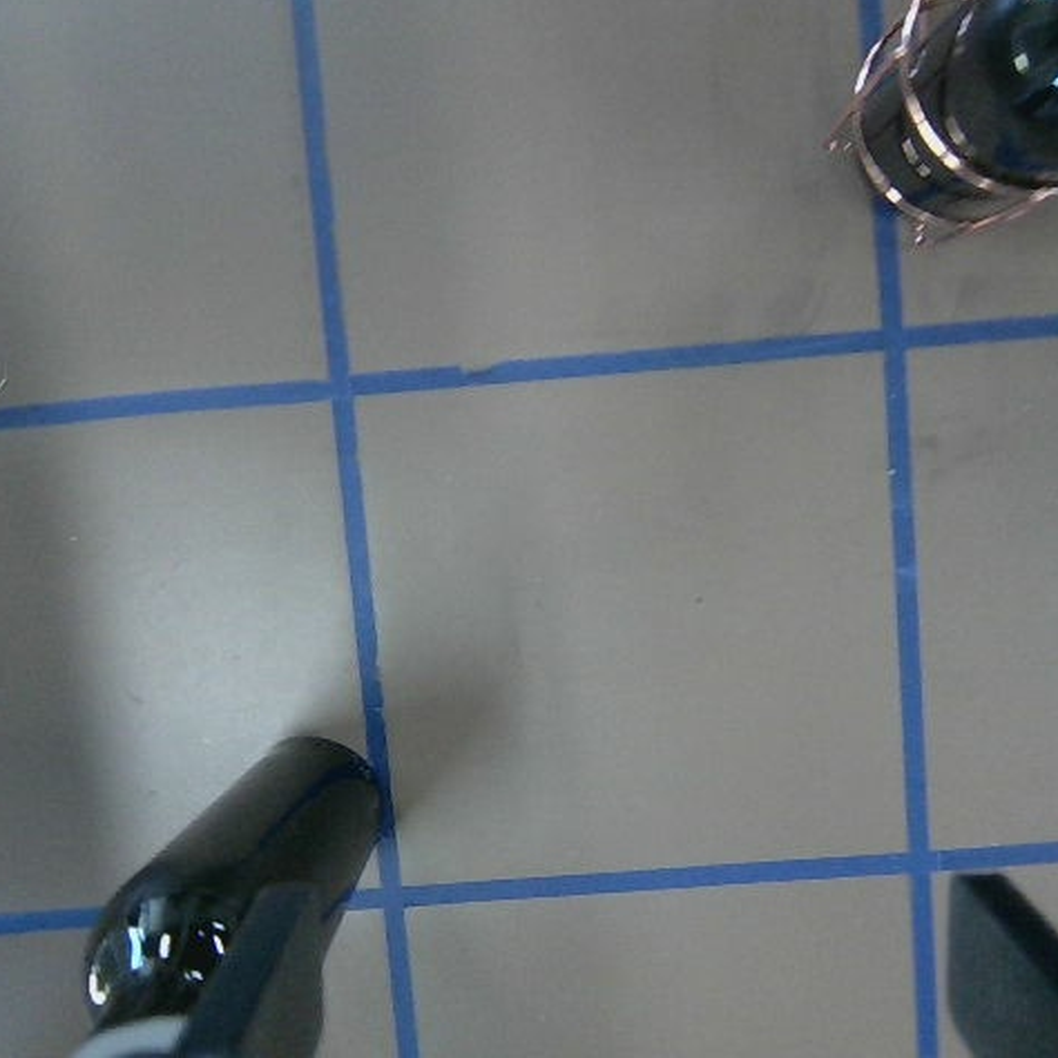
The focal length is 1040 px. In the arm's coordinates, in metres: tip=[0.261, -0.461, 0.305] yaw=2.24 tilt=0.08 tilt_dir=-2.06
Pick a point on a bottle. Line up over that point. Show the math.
Bottle: pixel (1043, 85)
Spot straight below the gripper: (600, 622)
Gap right in the image: about 0.123 m
Gap up in the image: about 0.170 m
Image right, in the arm's axes = (cos(yaw), sin(yaw)) = (cos(2.24), sin(2.24)) = (-0.620, 0.784)
Image up, in the arm's axes = (-sin(yaw), cos(yaw)) = (-0.784, -0.620)
Move = gap right * image right + gap up * image up = 0.123 * (-0.620, 0.784) + 0.170 * (-0.784, -0.620) = (-0.210, -0.009) m
Goal = tip + move = (0.261, -0.461) + (-0.210, -0.009) = (0.051, -0.470) m
Distance to move = sqrt((-0.210)^2 + (-0.009)^2) = 0.210 m
Lined up to begin with (within 0.02 m)? 0.210 >= 0.02, so no
